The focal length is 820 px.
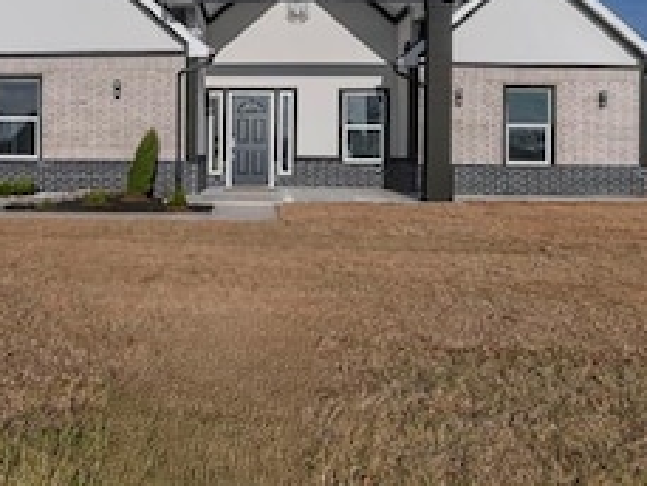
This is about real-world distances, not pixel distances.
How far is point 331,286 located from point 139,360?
311cm

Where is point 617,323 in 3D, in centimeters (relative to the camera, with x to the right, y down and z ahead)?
(243, 62, 727)

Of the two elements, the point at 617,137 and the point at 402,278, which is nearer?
the point at 402,278

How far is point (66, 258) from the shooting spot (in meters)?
9.69

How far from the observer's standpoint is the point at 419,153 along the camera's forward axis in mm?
19197

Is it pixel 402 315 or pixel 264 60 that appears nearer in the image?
pixel 402 315

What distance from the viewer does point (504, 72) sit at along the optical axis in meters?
20.2

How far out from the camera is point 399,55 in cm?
2077

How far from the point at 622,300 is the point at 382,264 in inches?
107

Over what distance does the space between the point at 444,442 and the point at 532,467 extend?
1.49ft

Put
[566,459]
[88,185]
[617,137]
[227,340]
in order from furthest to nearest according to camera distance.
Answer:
[617,137], [88,185], [227,340], [566,459]

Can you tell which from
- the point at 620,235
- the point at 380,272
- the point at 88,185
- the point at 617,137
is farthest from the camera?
the point at 617,137

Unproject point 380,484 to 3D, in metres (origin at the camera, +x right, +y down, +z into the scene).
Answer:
(0.23, 1.04, 3.88)

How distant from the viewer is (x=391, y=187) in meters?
20.6

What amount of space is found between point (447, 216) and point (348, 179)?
6.39m

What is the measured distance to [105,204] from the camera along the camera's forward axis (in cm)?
1555

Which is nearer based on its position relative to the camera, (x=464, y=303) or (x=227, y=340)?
(x=227, y=340)

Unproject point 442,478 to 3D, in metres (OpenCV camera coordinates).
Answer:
(0.52, 1.03, 3.96)

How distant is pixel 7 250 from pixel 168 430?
6.67 m

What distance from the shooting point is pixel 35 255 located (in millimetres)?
9830

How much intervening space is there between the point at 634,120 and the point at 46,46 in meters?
14.2

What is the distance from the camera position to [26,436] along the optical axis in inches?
168

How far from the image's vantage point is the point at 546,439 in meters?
4.53
